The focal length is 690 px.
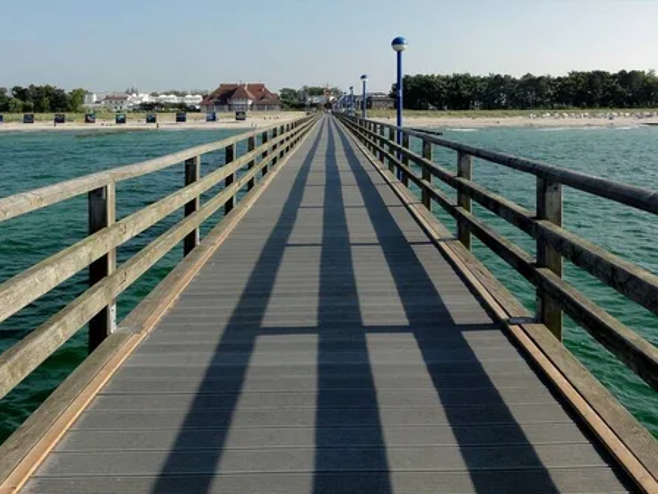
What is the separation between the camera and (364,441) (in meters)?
2.81

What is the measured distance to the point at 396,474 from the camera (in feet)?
8.40

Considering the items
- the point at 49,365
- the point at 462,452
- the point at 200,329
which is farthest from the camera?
the point at 49,365

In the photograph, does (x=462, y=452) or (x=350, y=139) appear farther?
(x=350, y=139)

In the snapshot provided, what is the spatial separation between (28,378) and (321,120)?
66.3m

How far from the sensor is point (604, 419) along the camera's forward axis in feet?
9.43

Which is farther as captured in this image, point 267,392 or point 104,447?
point 267,392

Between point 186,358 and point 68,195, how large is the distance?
108 cm

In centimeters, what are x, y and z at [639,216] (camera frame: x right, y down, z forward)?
(772, -76, 1718)

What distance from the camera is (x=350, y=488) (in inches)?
97.2

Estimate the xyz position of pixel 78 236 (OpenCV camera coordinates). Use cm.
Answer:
(-508, -21, 1414)

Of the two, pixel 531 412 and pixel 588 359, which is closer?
pixel 531 412

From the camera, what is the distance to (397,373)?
356cm

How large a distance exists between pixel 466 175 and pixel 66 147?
5306cm

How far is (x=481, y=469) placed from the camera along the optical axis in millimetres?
2586

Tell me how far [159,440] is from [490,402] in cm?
147

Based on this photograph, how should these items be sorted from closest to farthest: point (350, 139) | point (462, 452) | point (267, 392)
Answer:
point (462, 452), point (267, 392), point (350, 139)

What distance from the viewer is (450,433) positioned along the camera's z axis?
114 inches

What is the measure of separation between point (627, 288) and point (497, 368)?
3.26 ft

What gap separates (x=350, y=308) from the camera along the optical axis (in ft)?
15.6

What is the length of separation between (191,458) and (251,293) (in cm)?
253

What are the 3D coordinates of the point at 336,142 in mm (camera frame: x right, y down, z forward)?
(299, -4214, 28123)

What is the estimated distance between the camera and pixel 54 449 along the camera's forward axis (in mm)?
2753
